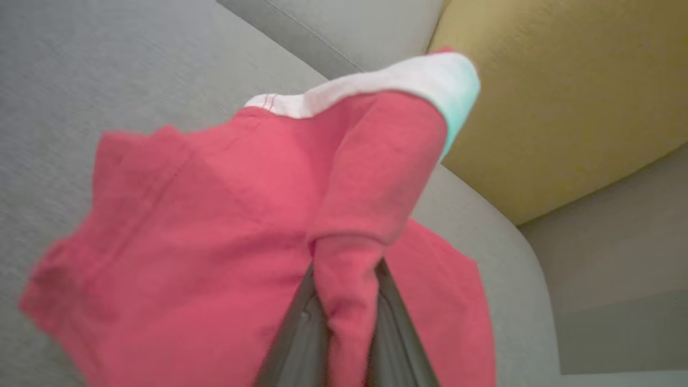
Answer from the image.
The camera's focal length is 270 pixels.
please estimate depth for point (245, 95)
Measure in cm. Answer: About 23.8 cm.
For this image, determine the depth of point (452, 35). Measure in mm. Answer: Around 467 mm.
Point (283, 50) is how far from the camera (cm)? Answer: It's 32.1 cm away.
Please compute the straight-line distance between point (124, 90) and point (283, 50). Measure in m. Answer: They're about 0.197 m apart.
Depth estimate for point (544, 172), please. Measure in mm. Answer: 417 mm from the camera.
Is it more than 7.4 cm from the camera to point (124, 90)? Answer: yes
